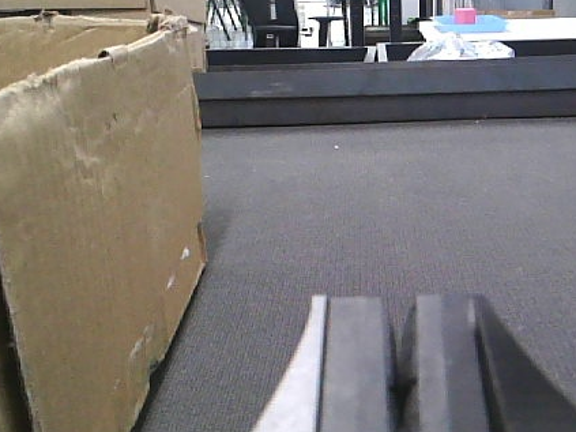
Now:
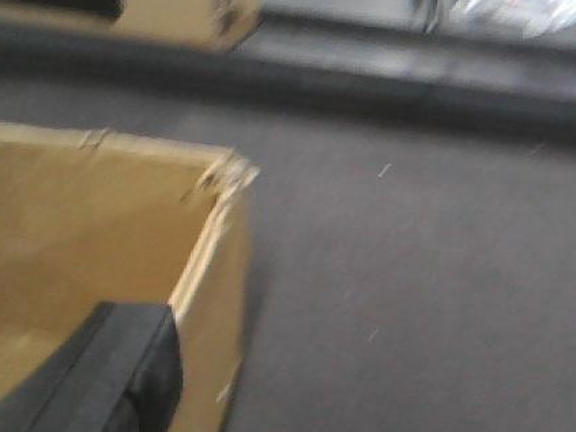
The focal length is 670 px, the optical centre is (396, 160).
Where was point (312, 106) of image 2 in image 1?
[262, 120]
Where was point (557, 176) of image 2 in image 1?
[501, 133]
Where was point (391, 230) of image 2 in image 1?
[347, 177]
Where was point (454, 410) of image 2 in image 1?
[422, 263]
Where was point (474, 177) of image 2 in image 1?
[422, 142]
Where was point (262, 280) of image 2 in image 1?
[224, 217]
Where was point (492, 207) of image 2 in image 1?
[442, 155]
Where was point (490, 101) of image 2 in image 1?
[428, 87]
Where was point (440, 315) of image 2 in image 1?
[401, 215]
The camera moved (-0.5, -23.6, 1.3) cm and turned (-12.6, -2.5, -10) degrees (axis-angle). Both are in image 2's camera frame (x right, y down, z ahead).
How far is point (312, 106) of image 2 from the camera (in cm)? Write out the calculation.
Match in image 1: (262, 120)
Lens distortion: small
Corrected for the turn = (262, 120) rotated by (12.6, 2.5, 10) degrees = (310, -52)
Shift in y = -52 - 106 = -158 px
Pixels from centre = -52 - 160 = -212 px
Depth = (focal length * move down - pixels from centre * move ahead) / shift = (670 * (-23.6) - (-212) * 1.3) / (-158) = (-15812 - (-275.6)) / (-158) = -15536.4 / (-158) = 98.3 cm
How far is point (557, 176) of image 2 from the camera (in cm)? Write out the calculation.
Match in image 1: (501, 133)
Lens distortion: small
Corrected for the turn = (501, 133) rotated by (12.6, 2.5, 10) degrees = (551, 4)
Shift in y = 4 - 176 = -172 px
Pixels from centre = 4 - 160 = -156 px
Depth = (focal length * move down - pixels from centre * move ahead) / shift = (670 * (-23.6) - (-156) * 1.3) / (-172) = (-15812 - (-202.8)) / (-172) = -15609.2 / (-172) = 90.8 cm
